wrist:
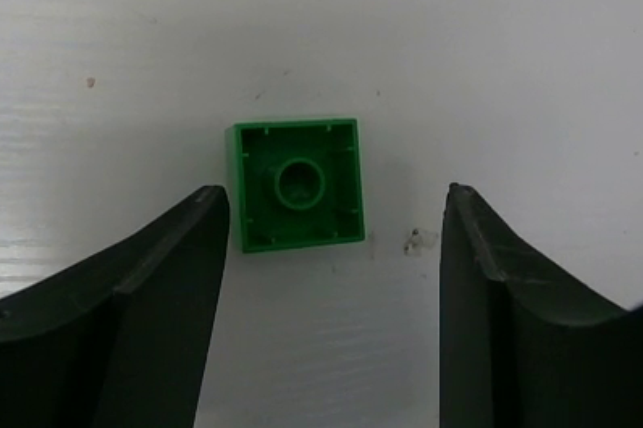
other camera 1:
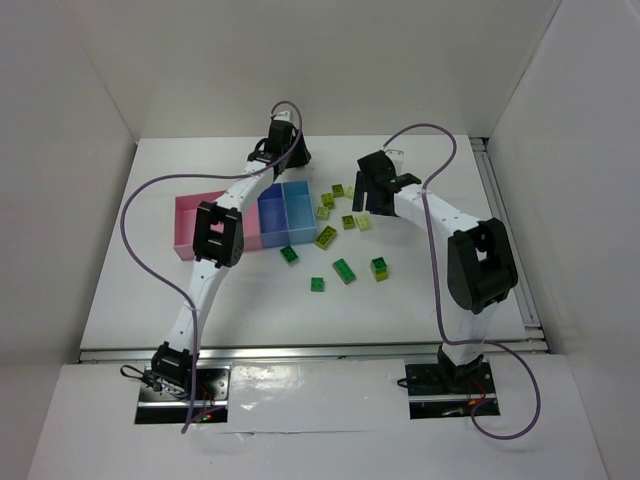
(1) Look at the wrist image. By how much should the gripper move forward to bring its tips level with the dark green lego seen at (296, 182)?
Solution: 0.014 m
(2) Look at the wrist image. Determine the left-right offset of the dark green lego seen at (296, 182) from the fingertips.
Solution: 0.004 m to the left
